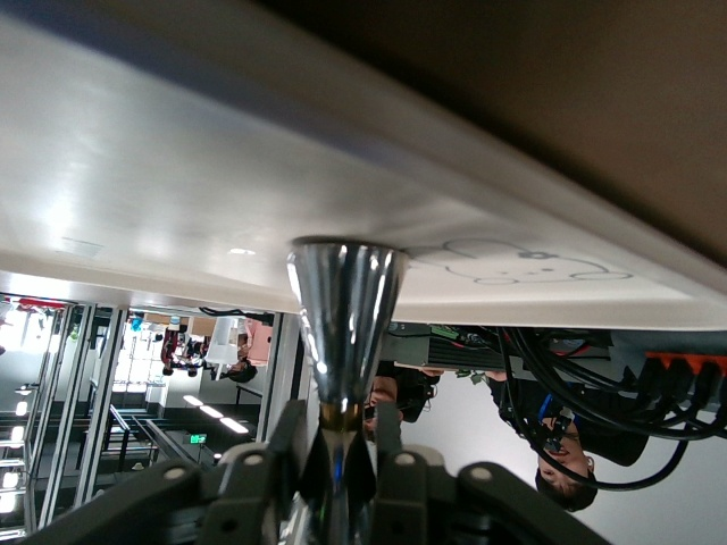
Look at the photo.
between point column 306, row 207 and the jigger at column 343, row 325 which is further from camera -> the jigger at column 343, row 325
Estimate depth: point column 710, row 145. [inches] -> 2.5 in
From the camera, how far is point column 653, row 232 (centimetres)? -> 8.8 cm
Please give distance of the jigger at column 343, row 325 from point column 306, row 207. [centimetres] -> 4.4 cm
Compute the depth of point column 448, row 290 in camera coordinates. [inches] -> 8.1 in
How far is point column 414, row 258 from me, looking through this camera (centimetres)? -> 14.5 cm
